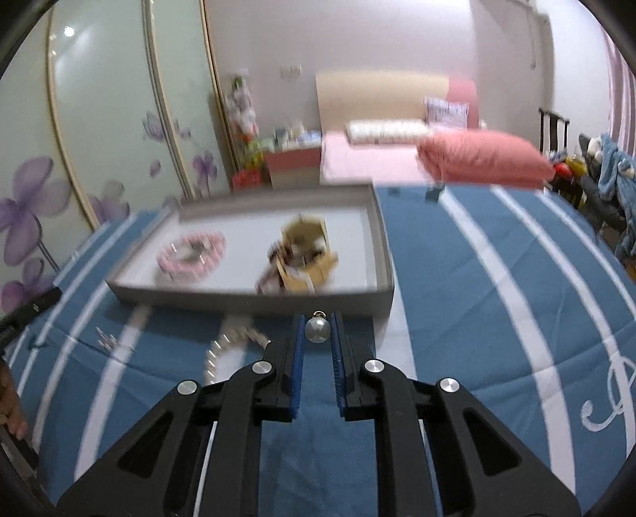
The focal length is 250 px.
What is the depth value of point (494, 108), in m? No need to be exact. 1.59 m.
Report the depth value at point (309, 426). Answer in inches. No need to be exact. Maybe 5 in.
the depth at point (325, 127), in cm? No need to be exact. I'd say 190 cm.
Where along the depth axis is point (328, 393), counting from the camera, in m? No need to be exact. 0.15 m from the camera.
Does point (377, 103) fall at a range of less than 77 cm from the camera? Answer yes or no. No.
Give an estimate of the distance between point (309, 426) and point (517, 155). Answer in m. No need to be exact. 1.33 m
